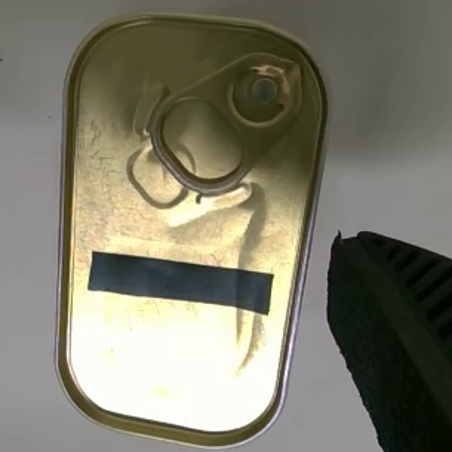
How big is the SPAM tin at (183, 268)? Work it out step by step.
Actual span ≈ 10.0 cm
Endpoints: (171, 438), (201, 17)
Span in the image = √((201 − 171)² + (438 − 17)²) = 422 px
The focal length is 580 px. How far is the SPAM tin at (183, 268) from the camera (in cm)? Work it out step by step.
Distance = focal length × actual span / span in the image = 580 × 10.0 / 422 = 13.7 cm
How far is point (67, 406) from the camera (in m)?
0.210
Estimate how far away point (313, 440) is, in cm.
19.6
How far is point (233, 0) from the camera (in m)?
0.160
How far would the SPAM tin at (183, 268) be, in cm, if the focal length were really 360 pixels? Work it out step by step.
Distance = focal length × actual span / span in the image = 360 × 10.0 / 422 = 8.5 cm
